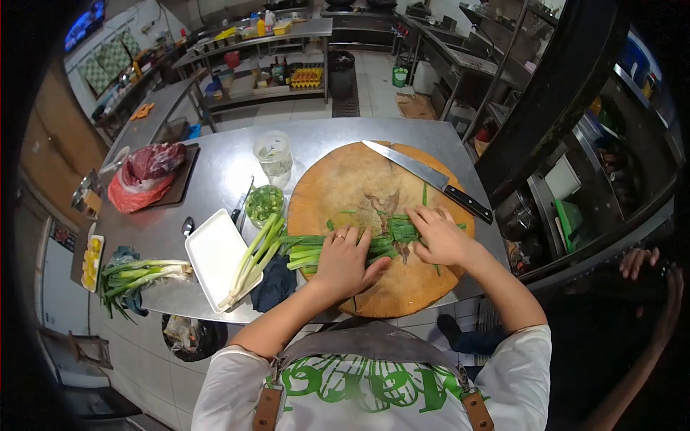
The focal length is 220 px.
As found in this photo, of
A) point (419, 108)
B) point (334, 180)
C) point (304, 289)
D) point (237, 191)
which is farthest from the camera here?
point (419, 108)

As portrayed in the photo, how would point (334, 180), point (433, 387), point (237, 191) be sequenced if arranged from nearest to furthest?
1. point (433, 387)
2. point (334, 180)
3. point (237, 191)

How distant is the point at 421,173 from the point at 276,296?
405 mm

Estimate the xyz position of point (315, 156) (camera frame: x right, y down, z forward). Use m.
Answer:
(-0.103, -0.165, 0.587)

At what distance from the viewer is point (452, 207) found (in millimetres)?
445

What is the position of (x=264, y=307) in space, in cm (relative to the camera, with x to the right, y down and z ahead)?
(-17.8, 18.1, 38.9)

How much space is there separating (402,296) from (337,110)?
187.9cm

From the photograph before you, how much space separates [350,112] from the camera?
6.146 ft

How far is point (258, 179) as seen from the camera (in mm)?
547

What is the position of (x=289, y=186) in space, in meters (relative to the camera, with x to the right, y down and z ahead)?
(-0.160, -0.075, 0.537)

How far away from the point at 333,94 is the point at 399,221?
1.88 m

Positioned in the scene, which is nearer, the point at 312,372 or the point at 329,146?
the point at 312,372

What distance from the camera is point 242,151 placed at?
590 millimetres

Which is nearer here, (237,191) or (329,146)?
(237,191)

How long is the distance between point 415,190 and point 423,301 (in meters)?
0.23

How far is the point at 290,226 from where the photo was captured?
40.6 centimetres

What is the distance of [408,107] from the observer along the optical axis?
1890 mm

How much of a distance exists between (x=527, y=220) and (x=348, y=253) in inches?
40.45

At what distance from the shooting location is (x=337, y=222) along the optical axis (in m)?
0.42

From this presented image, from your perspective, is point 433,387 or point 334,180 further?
point 334,180

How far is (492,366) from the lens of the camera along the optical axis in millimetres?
225

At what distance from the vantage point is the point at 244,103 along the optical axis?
1.62 metres

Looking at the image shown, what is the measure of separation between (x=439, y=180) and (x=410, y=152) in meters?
0.10
